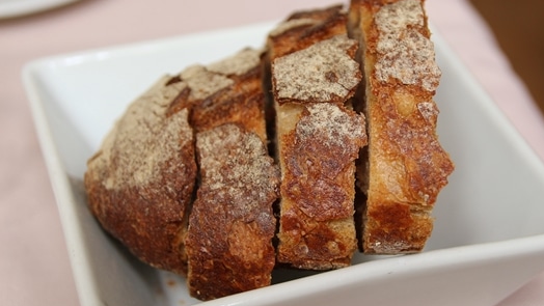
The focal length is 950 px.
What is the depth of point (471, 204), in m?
0.391
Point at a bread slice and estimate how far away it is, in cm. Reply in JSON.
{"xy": [399, 120], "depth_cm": 32.9}
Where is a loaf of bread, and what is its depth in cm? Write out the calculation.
Position in the image: (283, 150)
Edges: (109, 231), (439, 76)
Size in the image = √((439 - 109)² + (231 - 76)²) = 365 px
Actual size ≈ 13.0 cm
Distance = focal length · actual size / size in the image = 950 · 13.0 / 365 = 33.8 cm
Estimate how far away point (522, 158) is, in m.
0.364
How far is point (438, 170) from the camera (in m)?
0.323
